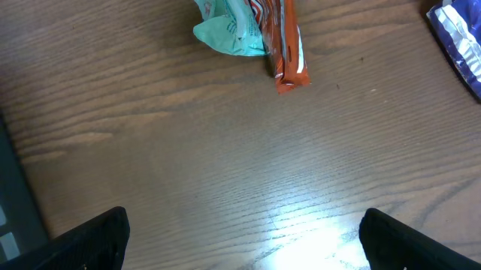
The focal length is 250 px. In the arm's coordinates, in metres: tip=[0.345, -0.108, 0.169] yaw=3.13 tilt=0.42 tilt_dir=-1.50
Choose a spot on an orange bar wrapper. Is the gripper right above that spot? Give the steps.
Orange bar wrapper: pixel (284, 55)
Going straight down, the gripper lands at: (246, 159)
Offset right in the picture ≈ 0.035 m
Offset up in the picture ≈ 0.104 m
Picture right, in the arm's axes = (cos(yaw), sin(yaw)) = (cos(3.13), sin(3.13)) = (-1.000, 0.012)
Picture up, in the arm's axes = (-sin(yaw), cos(yaw)) = (-0.012, -1.000)
Move = offset right × picture right + offset up × picture up = 0.035 × (-1.000, 0.012) + 0.104 × (-0.012, -1.000) = (-0.036, -0.104) m
New position = tip + move = (0.345, -0.108) + (-0.036, -0.104) = (0.309, -0.212) m
Distance to move = √((-0.036)² + (-0.104)²) = 0.110 m
Lined up (within 0.02 m)? 0.110 ≥ 0.02, so no
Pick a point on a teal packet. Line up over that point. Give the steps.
Teal packet: pixel (228, 31)
Going straight down, the gripper lands at: (246, 159)
Offset right in the picture ≈ -0.018 m
Offset up in the picture ≈ 0.125 m
Picture right, in the arm's axes = (cos(yaw), sin(yaw)) = (cos(3.13), sin(3.13)) = (-1.000, 0.012)
Picture up, in the arm's axes = (-sin(yaw), cos(yaw)) = (-0.012, -1.000)
Move = offset right × picture right + offset up × picture up = -0.018 × (-1.000, 0.012) + 0.125 × (-0.012, -1.000) = (0.016, -0.125) m
New position = tip + move = (0.345, -0.108) + (0.016, -0.125) = (0.361, -0.233) m
Distance to move = √(0.016² + (-0.125)²) = 0.126 m
Lined up before moving (within 0.02 m)? 0.126 ≥ 0.02, so no
